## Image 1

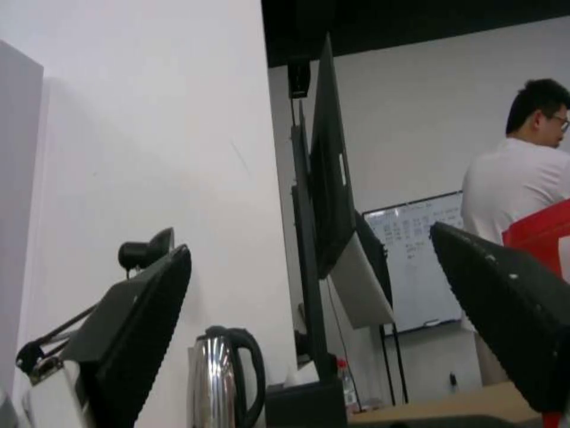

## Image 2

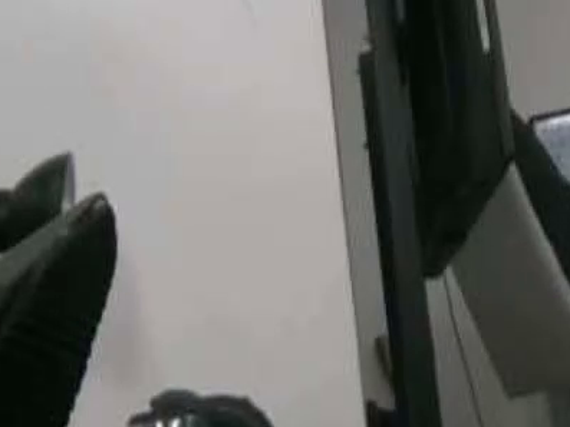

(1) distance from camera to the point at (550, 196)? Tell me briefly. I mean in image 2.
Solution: Roughly 200.6 centimetres.
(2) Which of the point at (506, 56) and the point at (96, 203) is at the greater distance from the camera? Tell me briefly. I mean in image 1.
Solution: The point at (506, 56) sits farther back.
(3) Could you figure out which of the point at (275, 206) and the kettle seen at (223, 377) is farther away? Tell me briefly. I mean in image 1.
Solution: I'd go with the point at (275, 206).
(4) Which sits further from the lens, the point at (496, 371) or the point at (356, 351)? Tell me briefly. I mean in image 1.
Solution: That's the point at (356, 351).
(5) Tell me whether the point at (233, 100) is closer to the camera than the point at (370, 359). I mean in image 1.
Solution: yes
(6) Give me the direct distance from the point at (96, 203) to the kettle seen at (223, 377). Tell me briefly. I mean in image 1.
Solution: 69.5 centimetres or so.
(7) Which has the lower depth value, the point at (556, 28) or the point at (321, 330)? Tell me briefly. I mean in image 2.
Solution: The point at (321, 330) is the nearer one.
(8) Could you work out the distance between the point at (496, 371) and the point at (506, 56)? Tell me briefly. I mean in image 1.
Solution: About 322.5 centimetres.
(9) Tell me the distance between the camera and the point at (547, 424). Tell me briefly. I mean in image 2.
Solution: The camera is 280.2 centimetres from the point at (547, 424).
